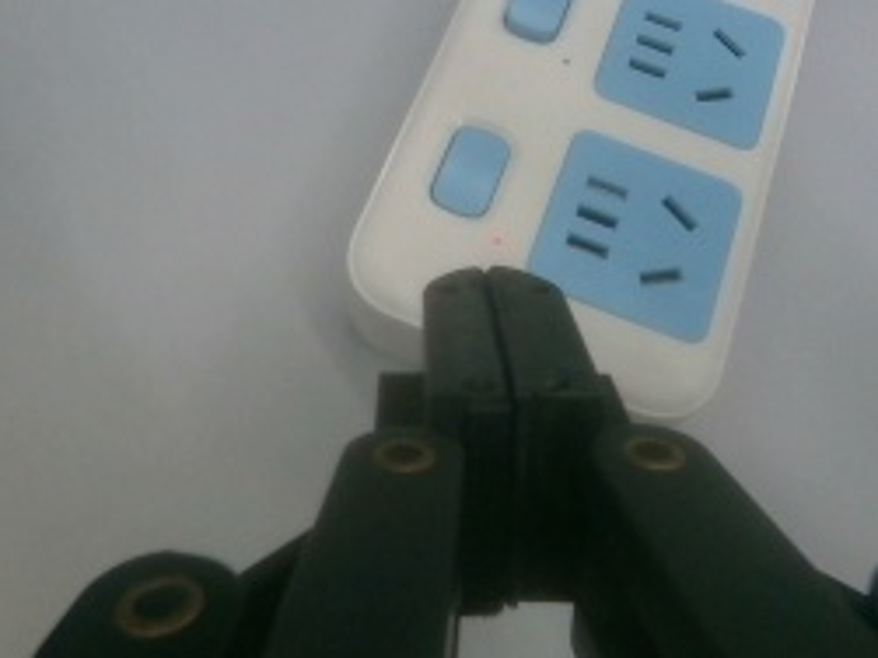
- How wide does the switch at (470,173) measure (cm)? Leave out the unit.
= 1.2
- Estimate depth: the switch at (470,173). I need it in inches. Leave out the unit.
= 5.7
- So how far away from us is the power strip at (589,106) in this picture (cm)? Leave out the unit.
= 15.1
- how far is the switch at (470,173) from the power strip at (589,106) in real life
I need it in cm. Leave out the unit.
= 2.9
